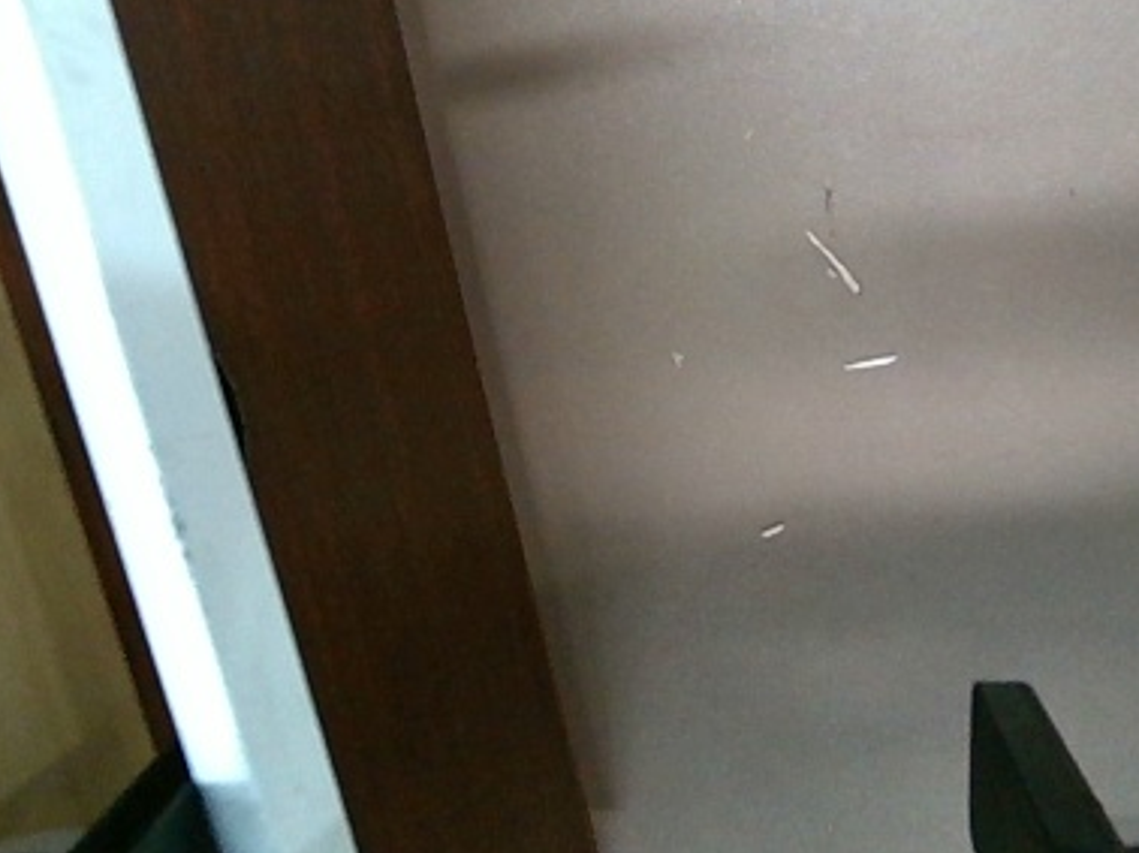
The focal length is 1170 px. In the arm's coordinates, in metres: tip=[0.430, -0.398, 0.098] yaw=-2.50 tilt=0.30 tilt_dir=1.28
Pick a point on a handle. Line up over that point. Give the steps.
Handle: pixel (61, 287)
Where the gripper would land: (771, 419)
Error right in the picture ≈ -0.041 m
Error up in the picture ≈ 0.073 m
Picture right, in the arm's axes = (cos(yaw), sin(yaw)) = (cos(-2.50), sin(-2.50)) = (-0.801, -0.598)
Picture up, in the arm's axes = (-sin(yaw), cos(yaw)) = (0.598, -0.801)
Move = error right × picture right + error up × picture up = -0.041 × (-0.801, -0.598) + 0.073 × (0.598, -0.801) = (0.076, -0.034) m
New position = tip + move = (0.430, -0.398) + (0.076, -0.034) = (0.506, -0.432) m
Distance to move = √(0.076² + (-0.034)²) = 0.083 m
Lined up before moving (within 0.02 m)? 0.083 ≥ 0.02, so no
